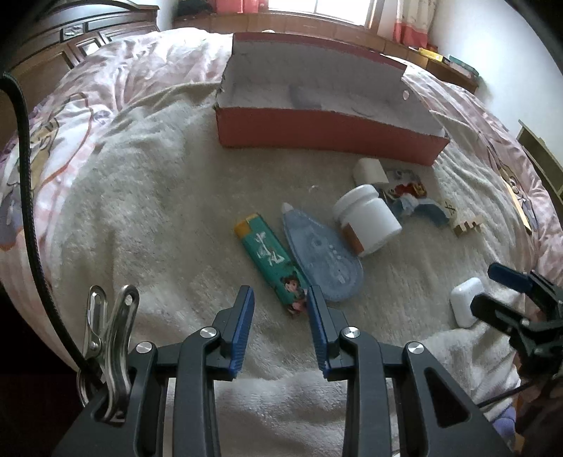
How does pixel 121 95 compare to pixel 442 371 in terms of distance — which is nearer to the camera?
pixel 442 371

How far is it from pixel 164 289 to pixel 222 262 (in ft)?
0.159

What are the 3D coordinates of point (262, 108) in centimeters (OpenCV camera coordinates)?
(-1.7, -11.1, 16.3)

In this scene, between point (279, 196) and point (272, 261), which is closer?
point (272, 261)

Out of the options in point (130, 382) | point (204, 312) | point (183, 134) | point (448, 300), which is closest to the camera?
point (130, 382)

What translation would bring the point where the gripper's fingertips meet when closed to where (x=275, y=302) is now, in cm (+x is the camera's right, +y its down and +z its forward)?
(-0.4, 1.1, 1.4)

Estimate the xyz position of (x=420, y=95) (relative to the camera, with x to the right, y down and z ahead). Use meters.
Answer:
(0.330, -0.337, 0.352)

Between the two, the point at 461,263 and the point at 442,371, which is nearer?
the point at 442,371

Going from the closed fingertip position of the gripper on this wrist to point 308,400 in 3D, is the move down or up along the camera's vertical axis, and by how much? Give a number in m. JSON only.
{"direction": "down", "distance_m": 0.059}

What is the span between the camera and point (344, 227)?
0.155 metres

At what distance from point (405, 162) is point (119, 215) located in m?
0.310

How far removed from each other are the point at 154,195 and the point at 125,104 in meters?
0.364

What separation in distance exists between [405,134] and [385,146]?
2.8 cm

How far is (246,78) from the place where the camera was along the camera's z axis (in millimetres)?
263

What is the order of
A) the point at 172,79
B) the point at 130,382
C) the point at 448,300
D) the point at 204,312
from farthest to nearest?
the point at 172,79, the point at 448,300, the point at 204,312, the point at 130,382

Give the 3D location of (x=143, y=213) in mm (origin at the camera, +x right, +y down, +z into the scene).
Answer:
(-114, -19, 152)

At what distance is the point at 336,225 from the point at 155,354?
0.157m

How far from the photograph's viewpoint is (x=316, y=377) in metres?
0.112

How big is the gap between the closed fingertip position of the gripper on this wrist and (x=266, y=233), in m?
0.046

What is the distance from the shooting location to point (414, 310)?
0.150m

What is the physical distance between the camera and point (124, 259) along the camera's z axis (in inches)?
5.12

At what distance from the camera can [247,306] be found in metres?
0.102

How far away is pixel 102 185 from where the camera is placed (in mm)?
146

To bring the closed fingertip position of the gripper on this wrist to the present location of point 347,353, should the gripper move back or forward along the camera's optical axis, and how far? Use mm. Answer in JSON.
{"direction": "back", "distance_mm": 60}

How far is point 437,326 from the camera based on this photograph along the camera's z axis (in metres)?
0.145

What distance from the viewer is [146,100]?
24.4 cm

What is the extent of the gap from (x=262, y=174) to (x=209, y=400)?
17.8cm
